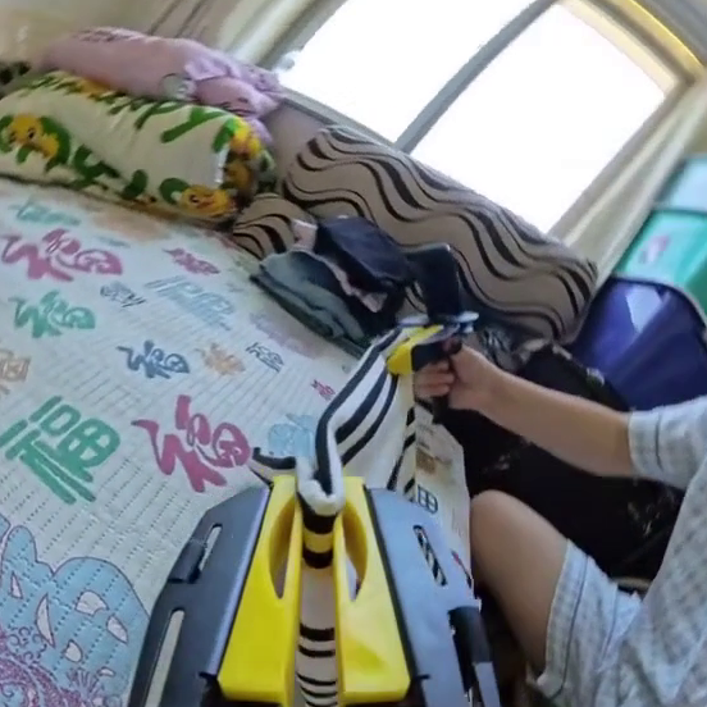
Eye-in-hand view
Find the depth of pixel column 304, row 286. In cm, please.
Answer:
82.1 centimeters
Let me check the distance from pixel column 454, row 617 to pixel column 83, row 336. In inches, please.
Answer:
17.2 inches
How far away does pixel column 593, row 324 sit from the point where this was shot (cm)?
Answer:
96.1 centimeters
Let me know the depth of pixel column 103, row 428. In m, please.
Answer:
0.267 meters
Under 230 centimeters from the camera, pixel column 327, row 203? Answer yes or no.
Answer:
Yes
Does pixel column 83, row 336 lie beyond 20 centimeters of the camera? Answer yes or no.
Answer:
Yes
